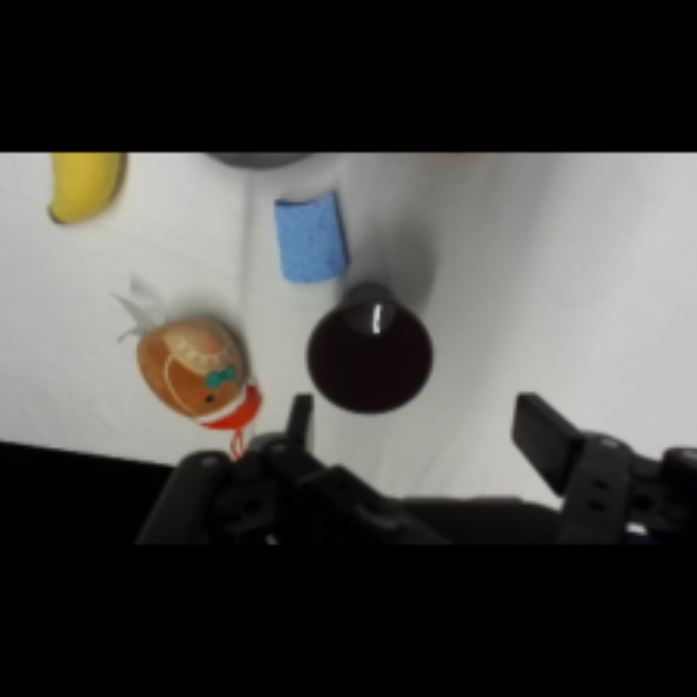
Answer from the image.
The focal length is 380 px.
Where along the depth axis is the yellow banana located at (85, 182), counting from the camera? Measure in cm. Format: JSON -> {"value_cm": 33.3}
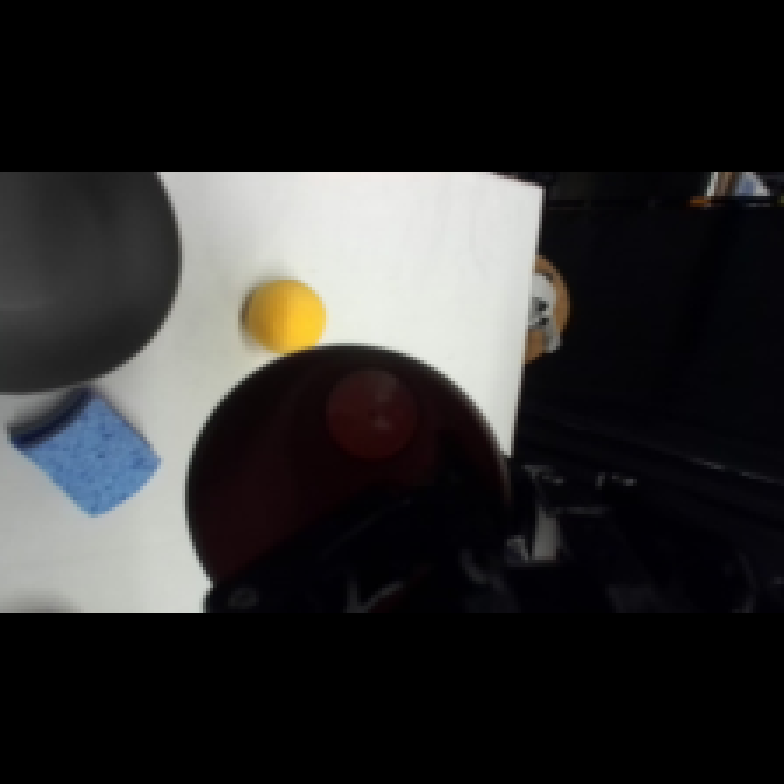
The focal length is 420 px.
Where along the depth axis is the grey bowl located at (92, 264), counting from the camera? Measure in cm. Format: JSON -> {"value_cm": 29.1}
